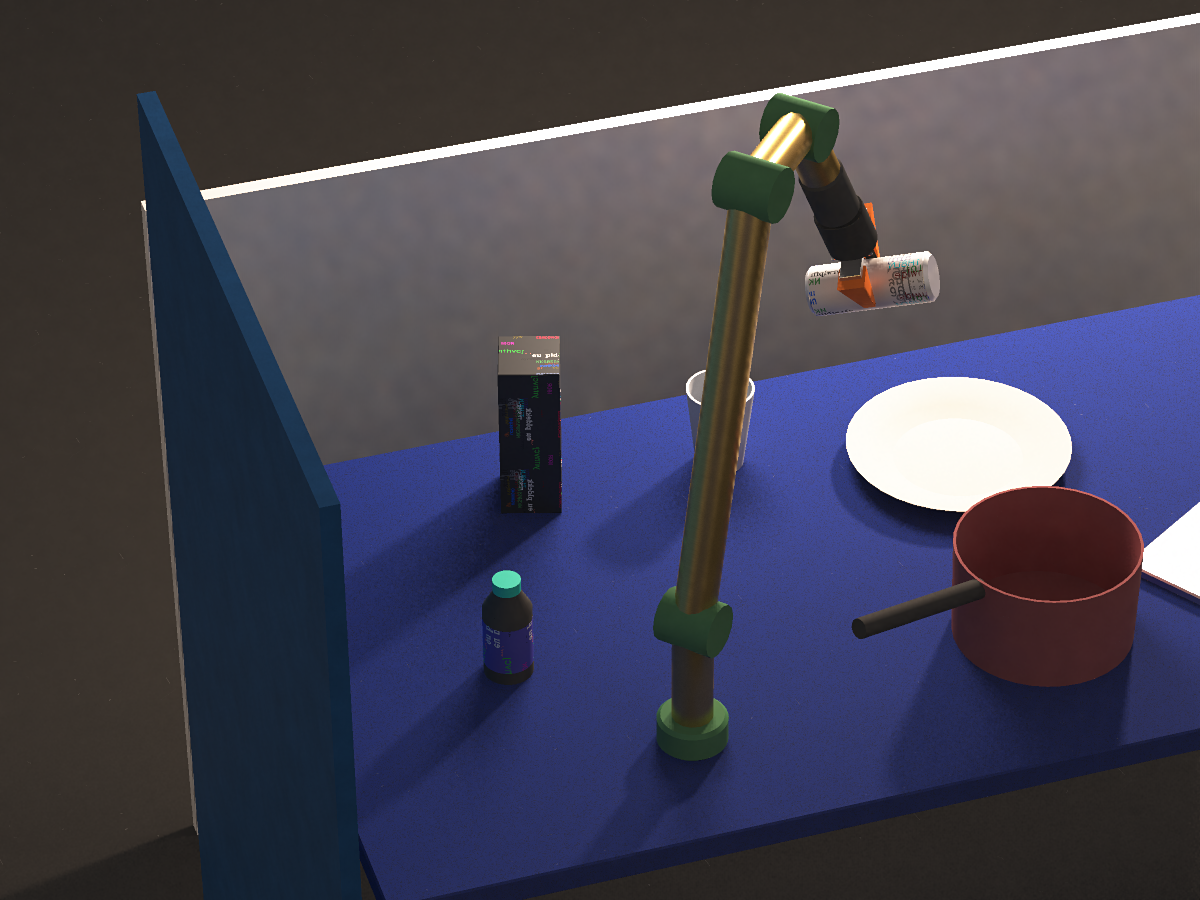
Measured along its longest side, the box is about 0.20 m.
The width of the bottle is 0.05 m.
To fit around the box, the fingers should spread 0.07 m.
